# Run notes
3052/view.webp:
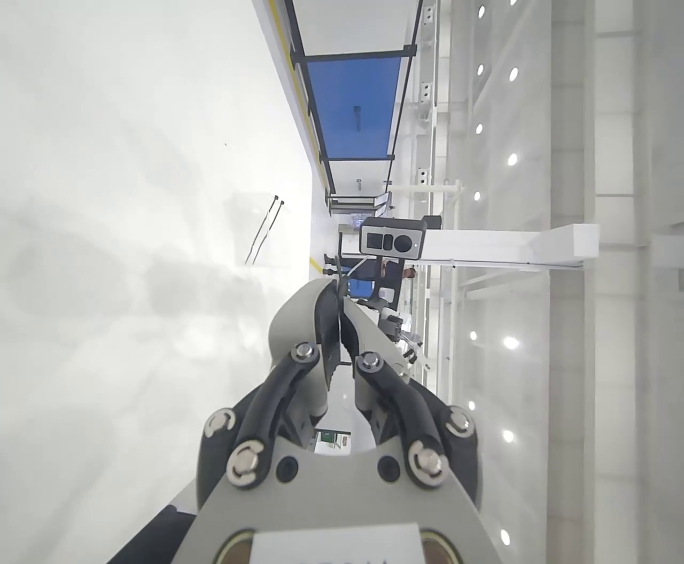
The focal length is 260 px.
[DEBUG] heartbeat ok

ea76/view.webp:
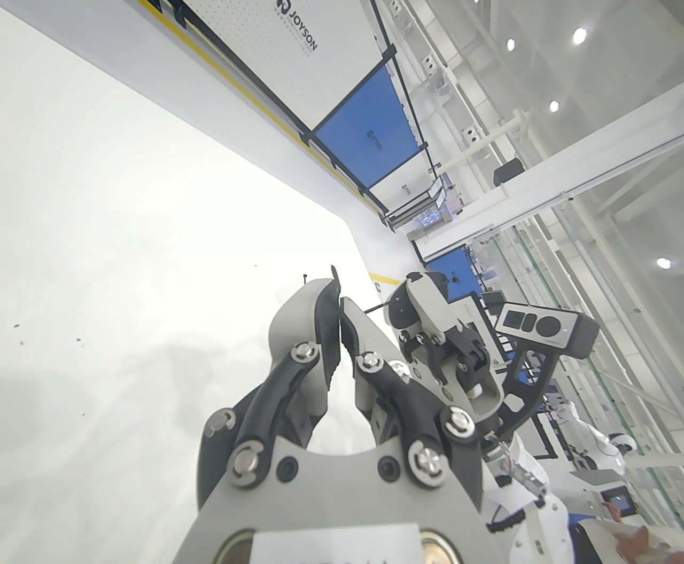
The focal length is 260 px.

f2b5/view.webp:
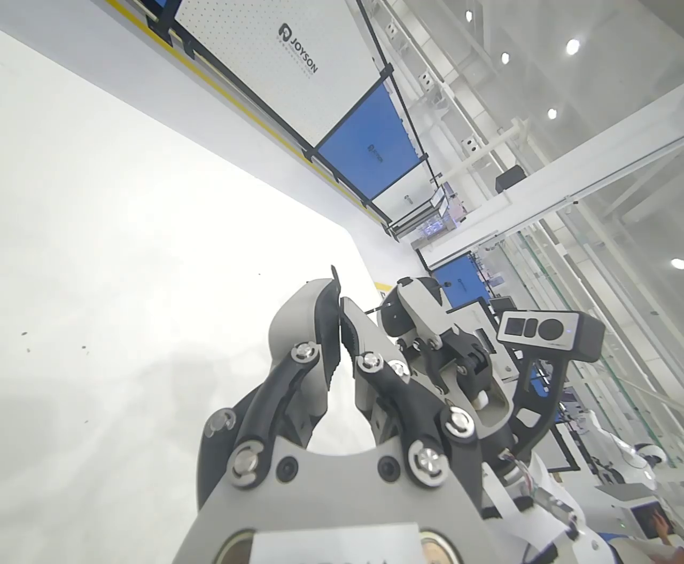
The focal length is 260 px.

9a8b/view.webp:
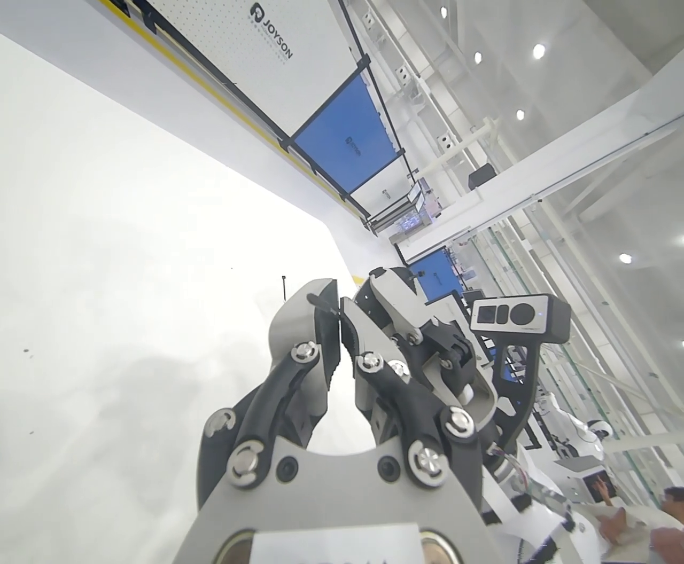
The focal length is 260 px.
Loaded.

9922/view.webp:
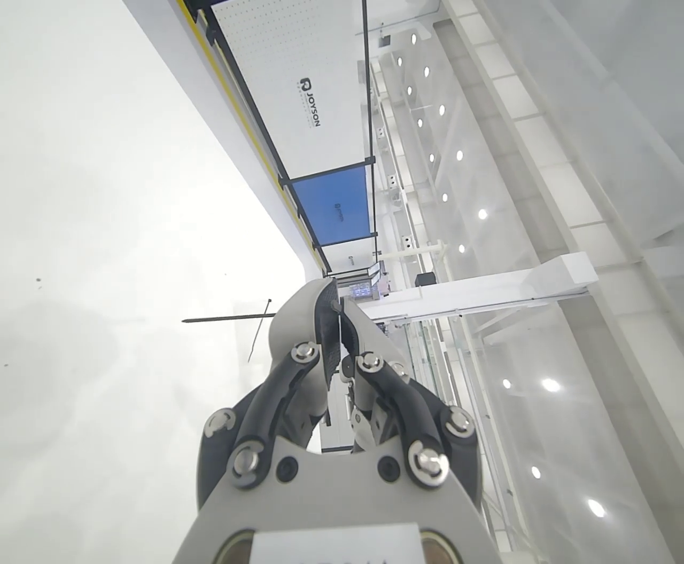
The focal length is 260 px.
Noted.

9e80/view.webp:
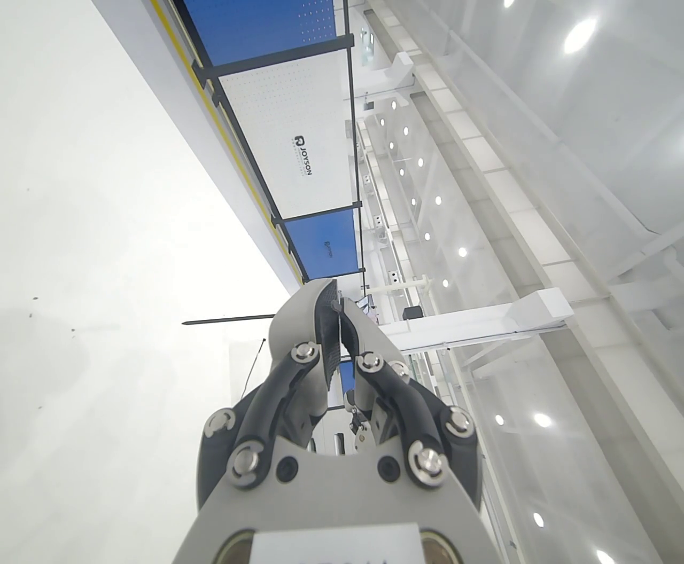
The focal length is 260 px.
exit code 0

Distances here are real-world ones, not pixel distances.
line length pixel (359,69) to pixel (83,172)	603 cm
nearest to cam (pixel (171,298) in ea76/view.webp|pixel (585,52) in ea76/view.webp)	Pixel (171,298) in ea76/view.webp
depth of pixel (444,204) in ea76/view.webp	340 cm
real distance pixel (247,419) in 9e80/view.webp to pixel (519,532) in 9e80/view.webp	555 cm
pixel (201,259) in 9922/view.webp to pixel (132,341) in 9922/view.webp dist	13 cm
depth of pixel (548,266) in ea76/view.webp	390 cm
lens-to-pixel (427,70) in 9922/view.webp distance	464 cm
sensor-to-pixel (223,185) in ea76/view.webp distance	36 cm
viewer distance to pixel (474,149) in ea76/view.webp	360 cm
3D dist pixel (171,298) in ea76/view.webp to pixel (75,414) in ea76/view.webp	11 cm
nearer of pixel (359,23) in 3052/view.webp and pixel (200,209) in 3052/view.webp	Pixel (200,209) in 3052/view.webp
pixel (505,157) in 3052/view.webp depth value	360 cm
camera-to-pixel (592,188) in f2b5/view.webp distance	246 cm
